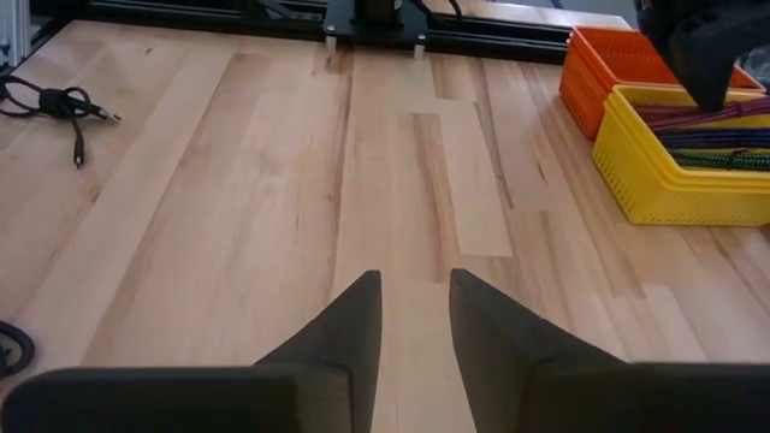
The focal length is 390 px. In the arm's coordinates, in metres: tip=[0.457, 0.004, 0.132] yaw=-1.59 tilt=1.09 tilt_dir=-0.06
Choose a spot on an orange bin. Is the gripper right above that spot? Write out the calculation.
Orange bin: at (592, 73)
Going straight down, the gripper lands at: (375, 424)
Offset right in the image ≈ 0.201 m
Offset up in the image ≈ 0.300 m
Image right, in the arm's axes = (cos(yaw), sin(yaw)) = (cos(-1.59), sin(-1.59)) = (-0.019, -1.000)
Image up, in the arm's axes = (-sin(yaw), cos(yaw)) = (1.000, -0.019)
Move = offset right × image right + offset up × image up = 0.201 × (-0.019, -1.000) + 0.300 × (1.000, -0.019) = (0.296, -0.207) m
Target = tip + move = (0.457, 0.004) + (0.296, -0.207) = (0.753, -0.203) m
Length of the move = √(0.296² + (-0.207)²) = 0.361 m
Lined up (within 0.02 m)? 0.361 ≥ 0.02, so no
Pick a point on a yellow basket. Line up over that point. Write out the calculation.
Yellow basket: at (667, 194)
Going straight down, the gripper lands at: (375, 424)
Offset right in the image ≈ 0.211 m
Offset up in the image ≈ 0.149 m
Image right, in the arm's axes = (cos(yaw), sin(yaw)) = (cos(-1.59), sin(-1.59)) = (-0.019, -1.000)
Image up, in the arm's axes = (-sin(yaw), cos(yaw)) = (1.000, -0.019)
Move = offset right × image right + offset up × image up = 0.211 × (-0.019, -1.000) + 0.149 × (1.000, -0.019) = (0.145, -0.214) m
Target = tip + move = (0.457, 0.004) + (0.145, -0.214) = (0.602, -0.210) m
Length of the move = √(0.145² + (-0.214)²) = 0.258 m
Lined up before moving (within 0.02 m)? 0.258 ≥ 0.02, so no
